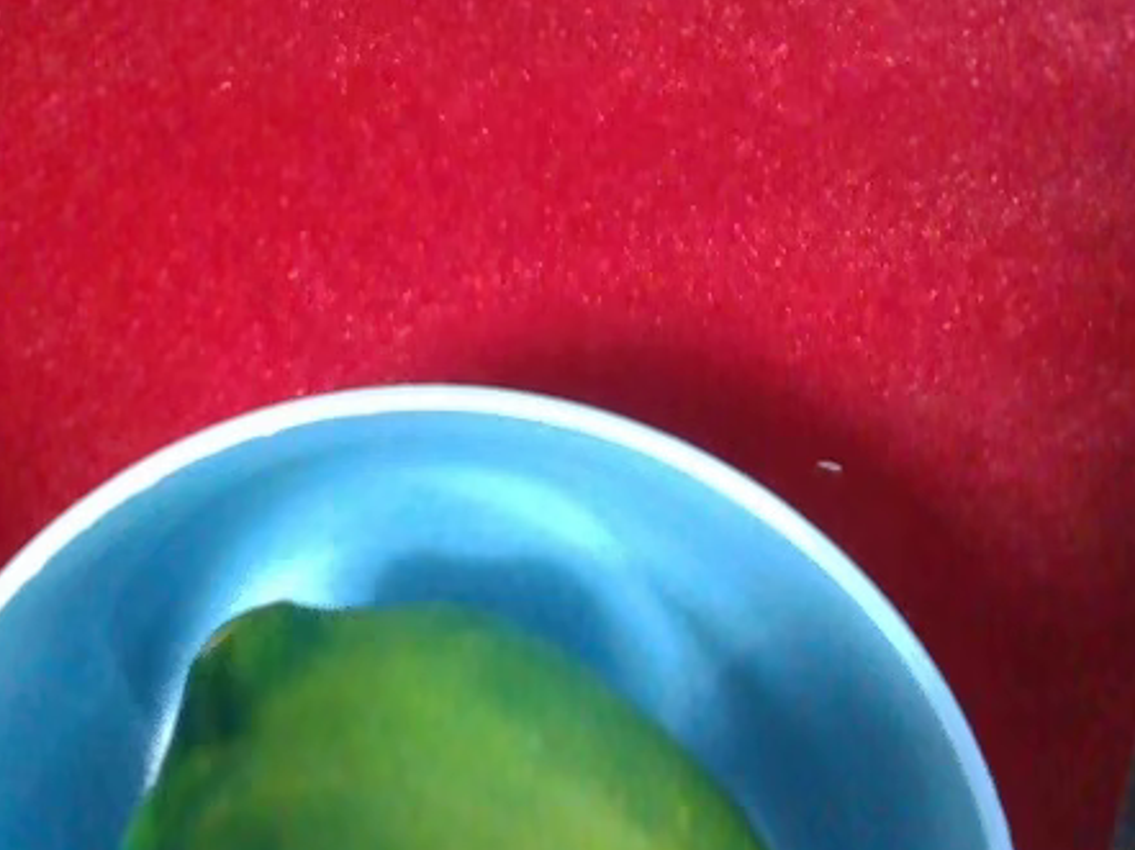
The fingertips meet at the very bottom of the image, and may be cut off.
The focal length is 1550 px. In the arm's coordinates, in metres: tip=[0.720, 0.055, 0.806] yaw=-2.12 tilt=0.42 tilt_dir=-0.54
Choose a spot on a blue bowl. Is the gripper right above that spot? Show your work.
Blue bowl: at (566, 520)
Where the gripper would land: (467, 771)
Offset right in the image ≈ 0.014 m
Offset up in the image ≈ 0.021 m
Image right, in the arm's axes = (cos(yaw), sin(yaw)) = (cos(-2.12), sin(-2.12)) = (-0.522, -0.853)
Image up, in the arm's axes = (-sin(yaw), cos(yaw)) = (0.853, -0.522)
Move = offset right · image right + offset up · image up = 0.014 · (-0.522, -0.853) + 0.021 · (0.853, -0.522) = (0.011, -0.023) m
New position = tip + move = (0.720, 0.055) + (0.011, -0.023) = (0.731, 0.032) m
Distance to move = √(0.011² + (-0.023)²) = 0.025 m
Lined up (within 0.02 m)? 0.025 ≥ 0.02, so no
